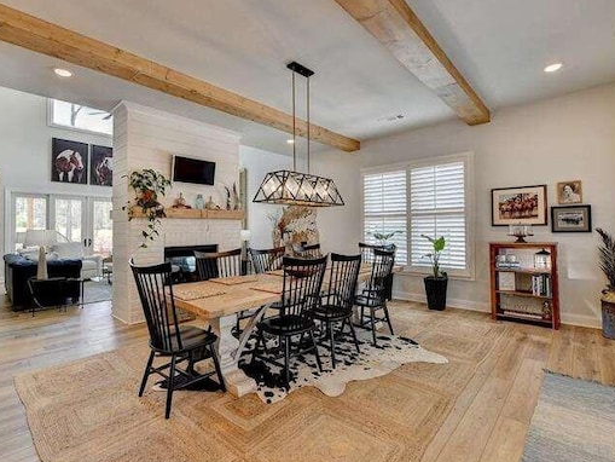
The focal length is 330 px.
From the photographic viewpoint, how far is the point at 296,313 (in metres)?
2.99

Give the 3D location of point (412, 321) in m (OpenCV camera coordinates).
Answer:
(1.42, 1.22, 4.50)

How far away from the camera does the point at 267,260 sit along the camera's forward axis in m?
4.37

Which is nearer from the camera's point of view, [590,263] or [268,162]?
[590,263]

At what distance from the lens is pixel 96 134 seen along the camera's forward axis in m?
8.59

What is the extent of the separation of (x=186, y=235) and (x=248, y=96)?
2242 millimetres

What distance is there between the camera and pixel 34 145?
7742 mm

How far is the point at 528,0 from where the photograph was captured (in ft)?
8.07

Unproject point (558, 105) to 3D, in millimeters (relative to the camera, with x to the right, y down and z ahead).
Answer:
(3249, -1620, 4320)

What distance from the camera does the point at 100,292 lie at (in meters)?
6.36

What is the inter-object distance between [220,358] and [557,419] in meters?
2.41

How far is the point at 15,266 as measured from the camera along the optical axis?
16.0 ft

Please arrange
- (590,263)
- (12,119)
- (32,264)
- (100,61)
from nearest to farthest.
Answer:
(100,61) < (590,263) < (32,264) < (12,119)

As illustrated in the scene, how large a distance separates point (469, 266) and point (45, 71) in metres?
5.84

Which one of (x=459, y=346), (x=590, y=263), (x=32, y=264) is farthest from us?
(x=32, y=264)

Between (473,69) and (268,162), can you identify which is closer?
(473,69)

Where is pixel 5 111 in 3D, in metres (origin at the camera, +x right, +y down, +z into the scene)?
(-6.90, -2.71, 7.39)

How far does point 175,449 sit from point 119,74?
322cm

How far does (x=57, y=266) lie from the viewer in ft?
16.9

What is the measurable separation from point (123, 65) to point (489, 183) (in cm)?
484

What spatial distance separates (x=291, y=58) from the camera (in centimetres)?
323

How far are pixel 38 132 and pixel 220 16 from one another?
7829mm

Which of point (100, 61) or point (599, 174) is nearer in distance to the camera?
point (100, 61)
